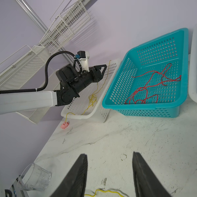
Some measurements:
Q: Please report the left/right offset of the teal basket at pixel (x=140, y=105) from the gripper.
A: From here, 0.090 m to the right.
